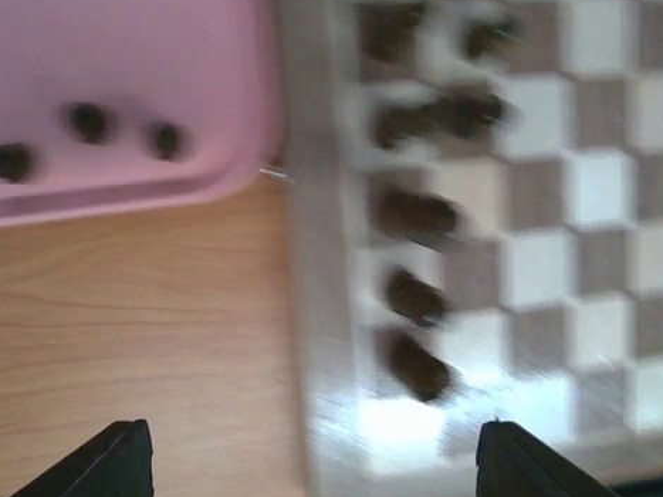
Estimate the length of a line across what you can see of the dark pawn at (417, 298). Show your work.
Real size ≈ 1.3 cm
Edge pixels: (406, 317), (426, 284)
Size in pixels = √((426 − 406)² + (317 − 284)²) = 39 px
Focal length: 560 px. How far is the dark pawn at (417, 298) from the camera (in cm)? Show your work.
Distance from the camera = focal length × real size ÷ size in pixels = 560 × 1.3 ÷ 39 = 18.7 cm
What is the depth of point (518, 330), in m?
0.23
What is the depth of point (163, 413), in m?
0.23
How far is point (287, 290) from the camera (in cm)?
23.4
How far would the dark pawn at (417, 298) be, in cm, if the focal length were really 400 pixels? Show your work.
Distance from the camera = focal length × real size ÷ size in pixels = 400 × 1.3 ÷ 39 = 13.3 cm
